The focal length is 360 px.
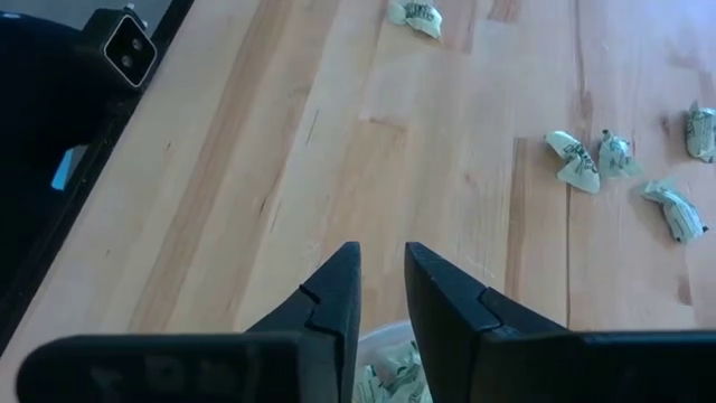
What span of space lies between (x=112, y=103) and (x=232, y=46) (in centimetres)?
11.3

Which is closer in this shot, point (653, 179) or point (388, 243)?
point (388, 243)

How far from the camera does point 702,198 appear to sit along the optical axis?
0.931ft

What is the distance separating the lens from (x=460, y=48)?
338 mm

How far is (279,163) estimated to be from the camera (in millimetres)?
289

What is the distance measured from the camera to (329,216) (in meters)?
0.274

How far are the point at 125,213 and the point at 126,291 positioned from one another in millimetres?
59

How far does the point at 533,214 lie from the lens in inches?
10.91

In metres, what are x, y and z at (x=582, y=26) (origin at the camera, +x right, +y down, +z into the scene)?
(0.221, -0.169, 0.351)

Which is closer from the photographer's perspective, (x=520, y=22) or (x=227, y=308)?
(x=227, y=308)

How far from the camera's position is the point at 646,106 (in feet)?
1.037

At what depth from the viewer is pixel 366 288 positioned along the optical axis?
25.4 centimetres

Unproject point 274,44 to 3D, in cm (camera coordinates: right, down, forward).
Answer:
(-7.5, -14.4, 33.6)

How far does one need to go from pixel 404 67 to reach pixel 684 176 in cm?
24.5

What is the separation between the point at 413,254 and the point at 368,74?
0.258 m

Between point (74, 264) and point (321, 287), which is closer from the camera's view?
point (321, 287)

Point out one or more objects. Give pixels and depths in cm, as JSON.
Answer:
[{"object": "sachets", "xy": [577, 160], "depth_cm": 27.7}, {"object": "tabletop", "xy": [335, 133], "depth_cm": 30.1}]

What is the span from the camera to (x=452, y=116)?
0.309m
